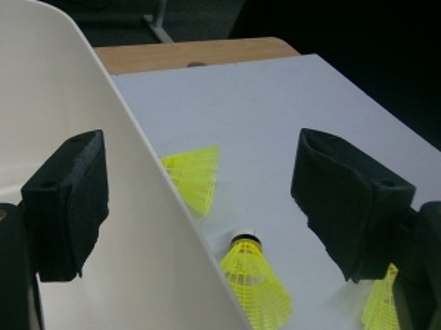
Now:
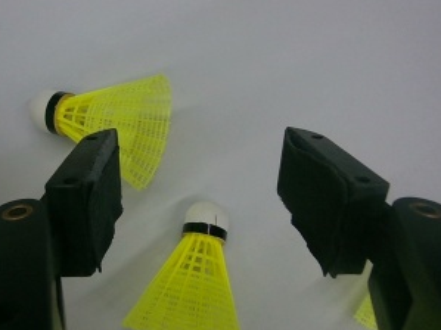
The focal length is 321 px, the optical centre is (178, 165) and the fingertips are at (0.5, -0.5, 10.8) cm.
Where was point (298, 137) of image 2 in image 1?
[315, 139]
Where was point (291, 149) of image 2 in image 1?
[307, 150]
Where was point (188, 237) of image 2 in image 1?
[236, 245]
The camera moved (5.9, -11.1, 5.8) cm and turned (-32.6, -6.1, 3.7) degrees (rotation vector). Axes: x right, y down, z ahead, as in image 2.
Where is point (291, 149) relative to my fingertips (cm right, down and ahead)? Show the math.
Match in image 1: (307, 150)
Lens distortion: small
Corrected for the turn = (307, 150) rotated by (32.6, 6.1, -3.7) degrees = (378, -84)
Disparity in y = -84 − 149 = -233 px
Pixels from centre = -84 − 165 = -249 px
Depth = (focal length × move down − pixels from centre × move ahead) / disparity = (321 × (-11.1) − (-249) × 5.8) / (-233) = (-3563.1 − (-1444.2)) / (-233) = -2118.9 / (-233) = 9.1 cm
Right of the camera = (x − centre x) × depth / focal length = (291 − 178) × 9.1 / 321 = 3.2 cm
Down from the camera = (y − centre y) × depth / focal length = (149 − 165) × 9.1 / 321 = -0.5 cm
Offset = (right, down, depth) − fingertips = (3.2, -0.5, 9.1) − (0.5, -0.5, 10.8) = (2.7, 0.0, -1.7) cm
Is that point where the fingertips would close? maybe
